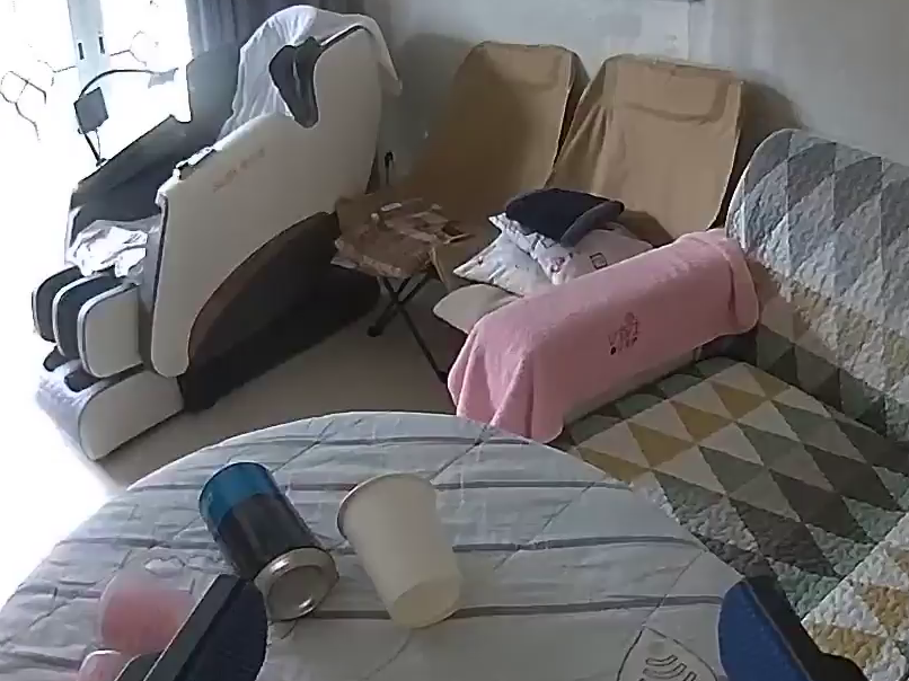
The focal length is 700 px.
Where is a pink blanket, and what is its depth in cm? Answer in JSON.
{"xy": [605, 333], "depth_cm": 113.7}
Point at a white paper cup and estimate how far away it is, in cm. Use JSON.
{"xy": [391, 527], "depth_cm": 44.9}
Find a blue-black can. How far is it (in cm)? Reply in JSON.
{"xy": [254, 521], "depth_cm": 45.1}
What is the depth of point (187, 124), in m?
2.103
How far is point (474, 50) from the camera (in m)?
2.037
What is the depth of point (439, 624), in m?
0.448
